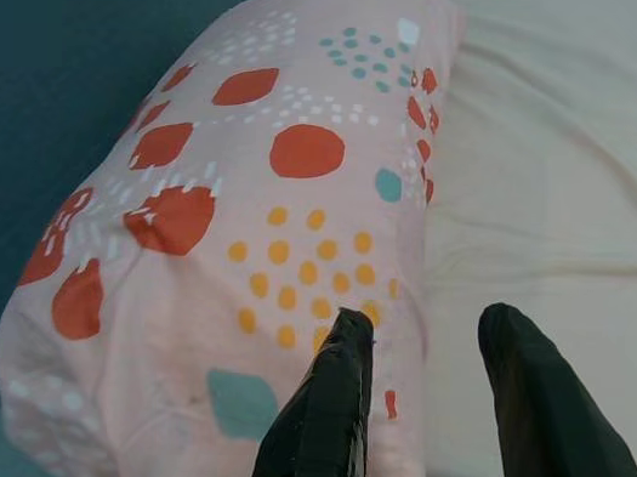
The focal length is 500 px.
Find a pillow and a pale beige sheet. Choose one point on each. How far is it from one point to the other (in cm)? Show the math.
Pillow: pixel (257, 200), depth ≈ 34.1 cm
Pale beige sheet: pixel (597, 204), depth ≈ 48.7 cm
Difference across the image ≈ 30.0 cm
Depth difference = 48.7 - 34.1 = 14.6 cm
Total distance = sqrt(difference across the image^2 + depth difference^2) = sqrt(30.0^2 + 14.6^2) = 33.4 cm
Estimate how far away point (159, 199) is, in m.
0.352
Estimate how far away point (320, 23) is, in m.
0.496
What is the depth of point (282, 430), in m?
0.071
